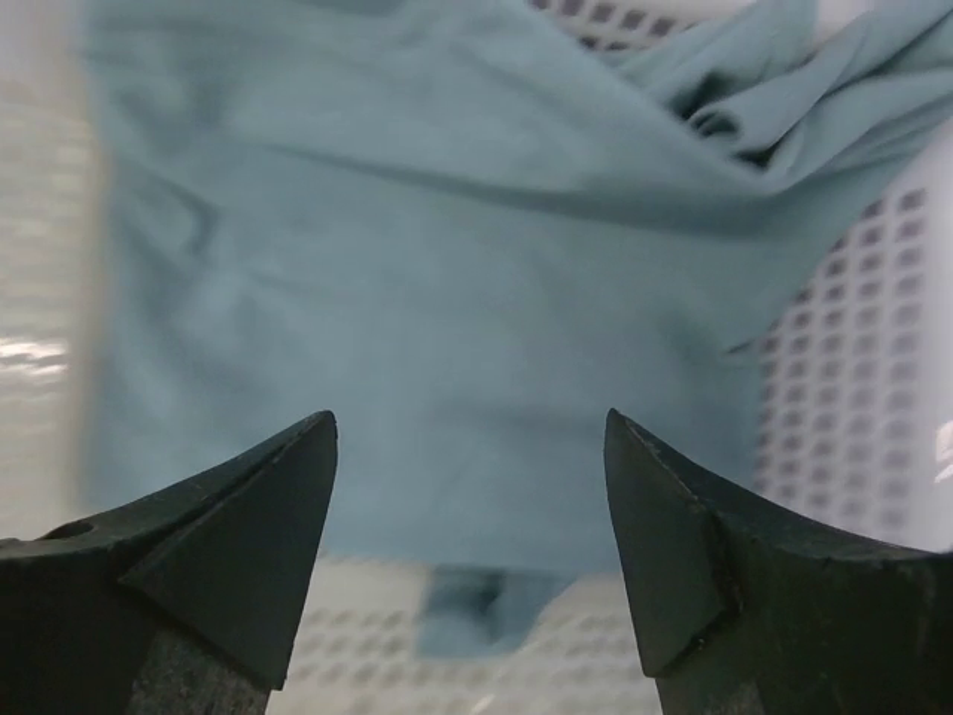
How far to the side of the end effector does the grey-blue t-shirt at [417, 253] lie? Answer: Left: 0.026m.
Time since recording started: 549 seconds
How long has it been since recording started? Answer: It has been 549 seconds since recording started.
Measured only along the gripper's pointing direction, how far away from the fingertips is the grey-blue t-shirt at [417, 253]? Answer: Approx. 0.114m.
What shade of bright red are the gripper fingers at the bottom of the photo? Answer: Black
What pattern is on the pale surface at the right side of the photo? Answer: Rows of small holes
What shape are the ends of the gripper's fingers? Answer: Tapered and angled
